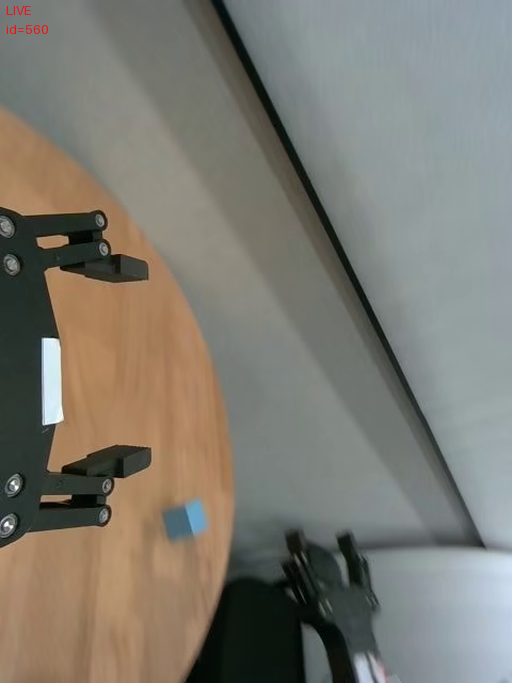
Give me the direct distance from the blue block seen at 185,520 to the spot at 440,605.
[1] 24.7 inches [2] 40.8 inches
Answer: [2] 40.8 inches
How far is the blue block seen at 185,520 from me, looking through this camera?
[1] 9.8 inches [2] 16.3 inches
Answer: [2] 16.3 inches
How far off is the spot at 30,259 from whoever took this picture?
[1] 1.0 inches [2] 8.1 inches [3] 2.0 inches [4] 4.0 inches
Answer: [4] 4.0 inches
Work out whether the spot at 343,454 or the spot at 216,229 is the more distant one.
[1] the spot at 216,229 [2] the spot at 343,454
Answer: [2] the spot at 343,454
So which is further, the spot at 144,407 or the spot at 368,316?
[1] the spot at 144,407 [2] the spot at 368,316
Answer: [2] the spot at 368,316
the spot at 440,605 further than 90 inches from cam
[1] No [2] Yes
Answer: [1] No
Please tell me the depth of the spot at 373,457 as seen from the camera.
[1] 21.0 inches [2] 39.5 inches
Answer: [2] 39.5 inches
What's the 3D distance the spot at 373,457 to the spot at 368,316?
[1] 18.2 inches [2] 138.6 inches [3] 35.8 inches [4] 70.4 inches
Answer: [1] 18.2 inches
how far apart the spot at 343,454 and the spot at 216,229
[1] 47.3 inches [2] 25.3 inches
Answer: [2] 25.3 inches
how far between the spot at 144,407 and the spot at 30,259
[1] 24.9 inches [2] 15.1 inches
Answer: [2] 15.1 inches
